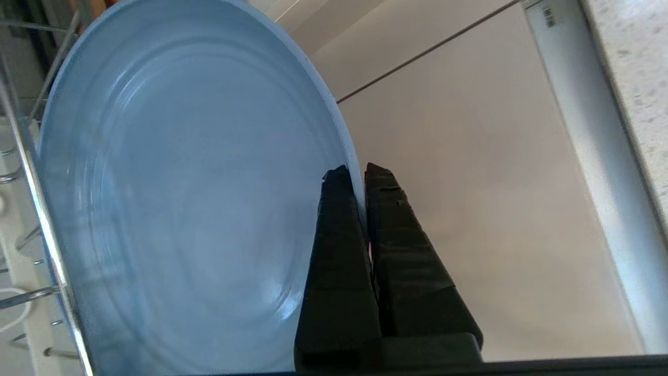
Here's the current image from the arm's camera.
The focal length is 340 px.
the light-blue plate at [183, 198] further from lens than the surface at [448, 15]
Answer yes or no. no
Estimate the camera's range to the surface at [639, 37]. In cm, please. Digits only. 21.0
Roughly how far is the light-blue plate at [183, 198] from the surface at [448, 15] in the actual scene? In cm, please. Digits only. 26.5
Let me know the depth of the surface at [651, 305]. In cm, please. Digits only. 24.9
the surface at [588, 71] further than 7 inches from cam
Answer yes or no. yes
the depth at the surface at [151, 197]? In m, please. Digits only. 0.205
